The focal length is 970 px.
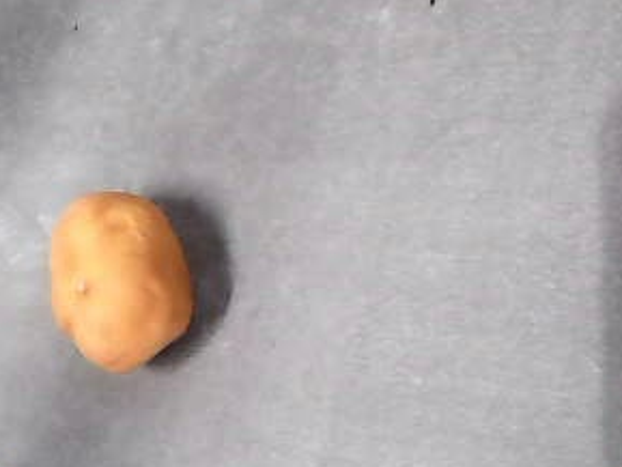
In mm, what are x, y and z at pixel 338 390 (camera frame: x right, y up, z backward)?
(12, -66, -408)

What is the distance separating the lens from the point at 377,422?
0.40 m

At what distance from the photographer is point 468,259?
40.6cm

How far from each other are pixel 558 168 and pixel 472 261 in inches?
1.93

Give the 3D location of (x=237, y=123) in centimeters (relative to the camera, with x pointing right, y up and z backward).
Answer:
(-3.6, 5.4, -48.7)

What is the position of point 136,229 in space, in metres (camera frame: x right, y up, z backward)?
(-0.077, 0.002, -0.429)

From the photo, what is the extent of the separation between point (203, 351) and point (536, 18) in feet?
0.67

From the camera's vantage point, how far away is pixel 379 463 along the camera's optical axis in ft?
1.27

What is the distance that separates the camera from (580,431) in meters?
0.36

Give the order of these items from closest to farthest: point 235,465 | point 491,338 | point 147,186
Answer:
1. point 491,338
2. point 235,465
3. point 147,186

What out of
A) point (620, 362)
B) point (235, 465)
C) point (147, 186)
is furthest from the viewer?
point (147, 186)

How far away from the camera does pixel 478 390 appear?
38.3 cm

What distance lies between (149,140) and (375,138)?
0.13m

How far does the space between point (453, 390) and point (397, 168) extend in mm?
105

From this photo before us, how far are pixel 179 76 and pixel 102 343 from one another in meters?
0.17

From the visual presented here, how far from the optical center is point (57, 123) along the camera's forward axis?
1.783 feet

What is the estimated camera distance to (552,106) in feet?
1.37

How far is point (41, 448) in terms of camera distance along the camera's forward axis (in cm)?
46.4

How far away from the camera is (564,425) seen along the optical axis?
1.196 feet

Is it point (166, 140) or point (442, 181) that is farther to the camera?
point (166, 140)

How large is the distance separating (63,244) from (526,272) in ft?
0.66

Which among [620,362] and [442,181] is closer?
[620,362]
